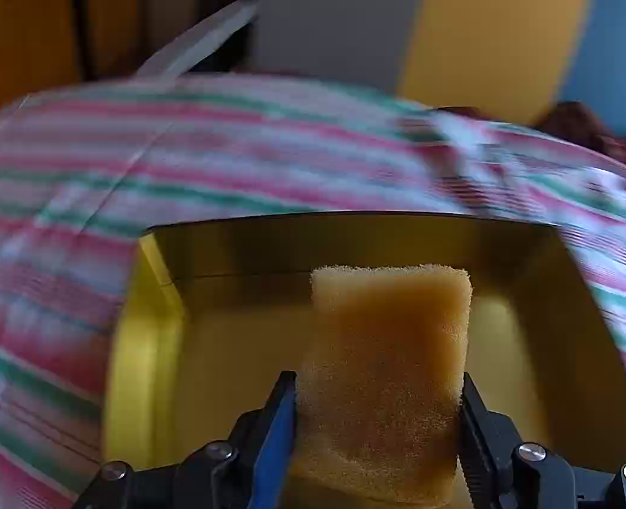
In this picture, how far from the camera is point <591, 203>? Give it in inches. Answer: The distance from the camera to point <591, 203> is 12.5in.
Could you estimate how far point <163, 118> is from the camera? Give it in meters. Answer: The z-distance from the camera to point <163, 118> is 0.347m.
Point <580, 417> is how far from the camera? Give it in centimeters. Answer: The camera sees point <580, 417> at a depth of 17.6cm.
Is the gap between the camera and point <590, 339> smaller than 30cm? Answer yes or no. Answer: Yes
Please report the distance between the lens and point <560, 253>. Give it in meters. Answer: Point <560, 253> sits 0.211m from the camera.
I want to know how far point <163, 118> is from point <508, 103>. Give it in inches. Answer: The estimated distance from point <508, 103> to point <163, 118> is 30.5in.
